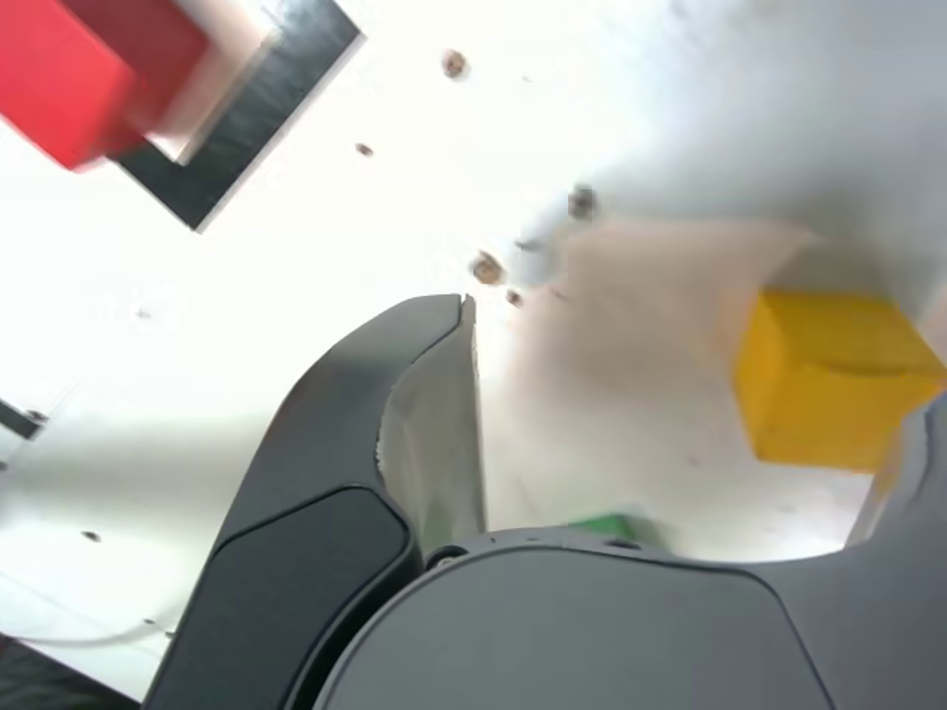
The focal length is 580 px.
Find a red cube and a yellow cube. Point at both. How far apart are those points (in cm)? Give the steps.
Red cube: at (82, 67), depth: about 13.8 cm
Yellow cube: at (829, 377), depth: about 15.6 cm
Difference across the image: about 20.6 cm
Depth difference = 15.6 - 13.8 = 1.8 cm
Straight-line distance = sqrt(difference across the image^2 + depth difference^2) = sqrt(20.6^2 + 1.8^2) = 20.7 cm
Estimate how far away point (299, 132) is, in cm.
18.2
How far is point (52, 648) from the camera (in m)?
0.47
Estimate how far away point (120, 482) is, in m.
0.32
